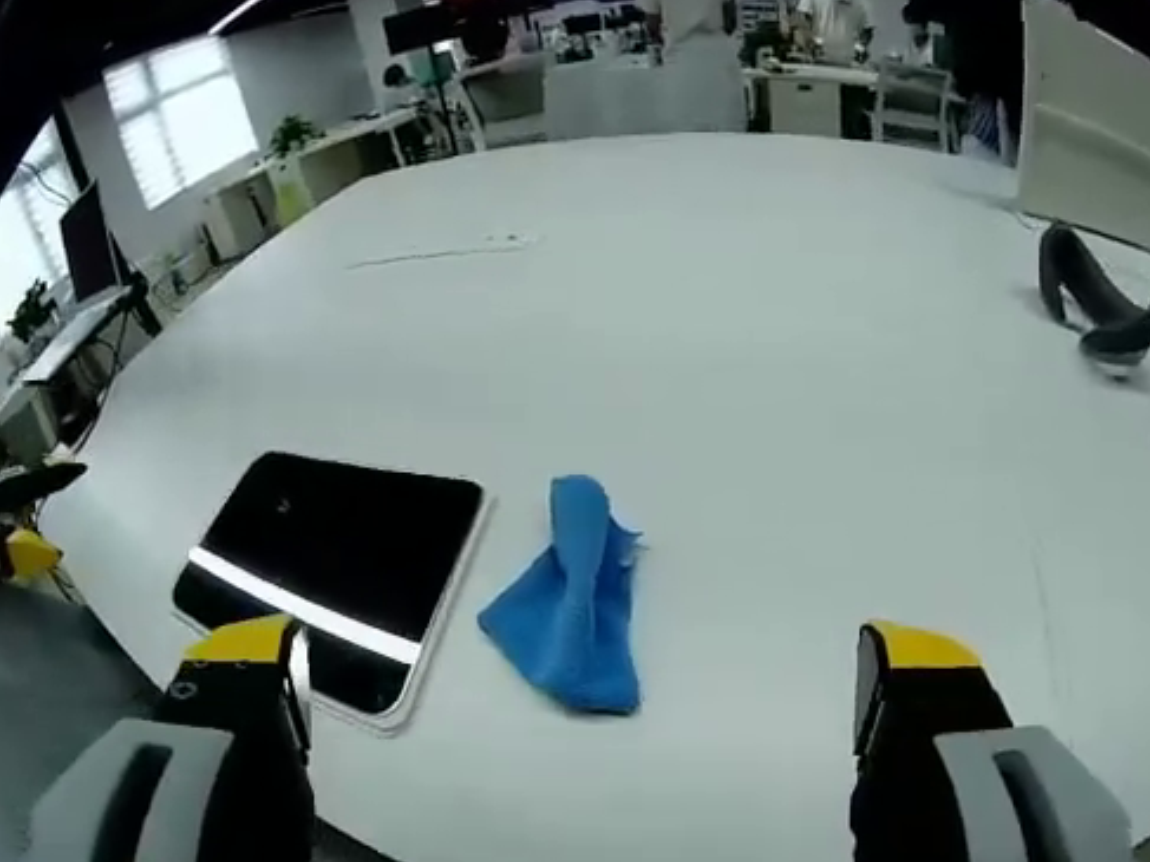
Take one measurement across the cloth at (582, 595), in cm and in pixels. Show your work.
Actual size ≈ 6.5 cm
Opposite edges: (501, 595), (631, 595)
Apparent size = 631 - 501 = 130 px
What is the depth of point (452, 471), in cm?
32.4
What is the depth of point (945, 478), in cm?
23.7
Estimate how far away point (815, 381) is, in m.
0.323
